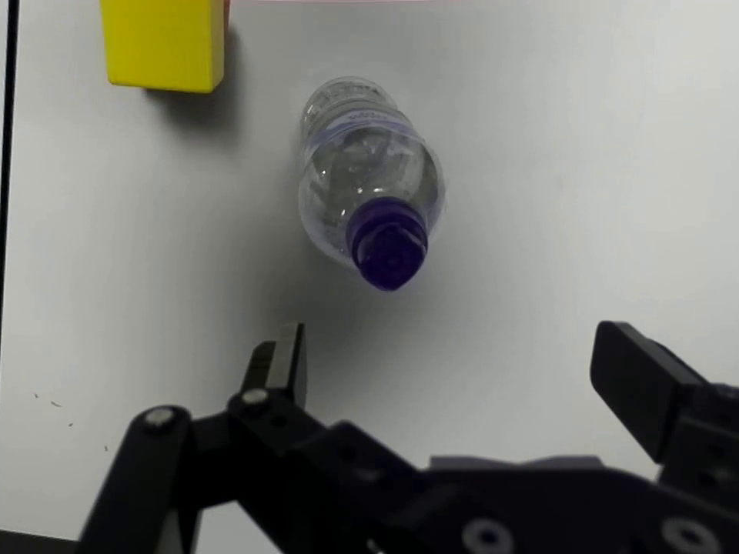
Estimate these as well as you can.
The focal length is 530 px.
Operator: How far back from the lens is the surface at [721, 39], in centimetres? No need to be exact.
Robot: 42 cm.
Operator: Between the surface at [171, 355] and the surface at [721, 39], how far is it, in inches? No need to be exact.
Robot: 21 in.
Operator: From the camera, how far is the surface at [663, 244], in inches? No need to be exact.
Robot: 20 in.
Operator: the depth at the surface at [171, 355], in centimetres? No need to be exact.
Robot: 50 cm.
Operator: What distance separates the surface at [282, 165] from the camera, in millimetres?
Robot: 425 mm.
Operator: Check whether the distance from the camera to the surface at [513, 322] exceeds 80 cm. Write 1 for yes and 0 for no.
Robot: 0
